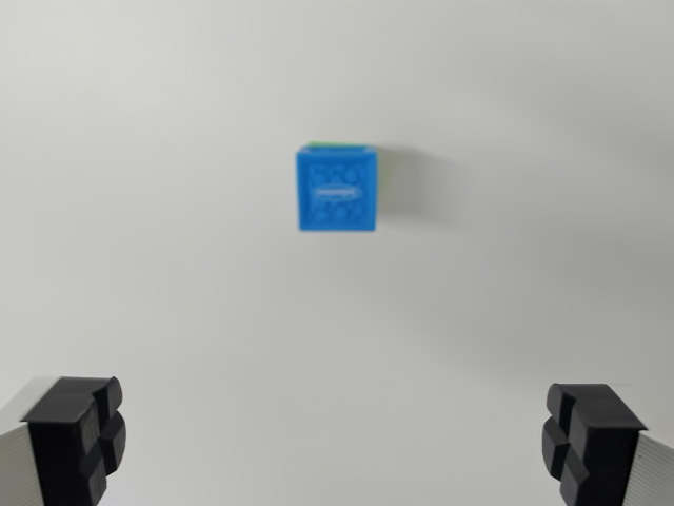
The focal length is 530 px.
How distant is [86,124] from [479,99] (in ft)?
1.07

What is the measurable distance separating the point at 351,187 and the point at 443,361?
22.5cm

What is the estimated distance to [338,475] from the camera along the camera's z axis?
53.8cm

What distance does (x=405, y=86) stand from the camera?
43.7 cm

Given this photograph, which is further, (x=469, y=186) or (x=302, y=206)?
(x=469, y=186)

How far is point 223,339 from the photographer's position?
1.635ft

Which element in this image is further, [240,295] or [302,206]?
[240,295]

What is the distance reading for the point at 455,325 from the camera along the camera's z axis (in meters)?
0.49

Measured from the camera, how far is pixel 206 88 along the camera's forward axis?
17.22 inches

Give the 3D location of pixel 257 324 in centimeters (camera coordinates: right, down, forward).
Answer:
(-8.1, 6.4, 49.4)

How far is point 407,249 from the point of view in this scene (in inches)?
18.67

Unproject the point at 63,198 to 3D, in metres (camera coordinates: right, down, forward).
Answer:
(-0.243, -0.048, 0.463)

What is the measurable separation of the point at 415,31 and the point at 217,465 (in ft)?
1.45

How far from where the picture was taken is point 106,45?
42.9 centimetres

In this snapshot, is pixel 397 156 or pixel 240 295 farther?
pixel 240 295

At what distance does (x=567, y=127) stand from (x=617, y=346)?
21.0 cm

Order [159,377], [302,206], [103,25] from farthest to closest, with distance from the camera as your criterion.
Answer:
[159,377] > [103,25] > [302,206]

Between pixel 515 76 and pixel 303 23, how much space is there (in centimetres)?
17.5

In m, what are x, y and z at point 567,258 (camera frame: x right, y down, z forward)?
(0.197, 0.004, 0.477)

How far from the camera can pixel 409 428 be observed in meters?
0.52

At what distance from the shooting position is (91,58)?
43.1cm

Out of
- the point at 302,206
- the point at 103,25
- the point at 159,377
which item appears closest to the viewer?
the point at 302,206

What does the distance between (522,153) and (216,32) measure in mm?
269
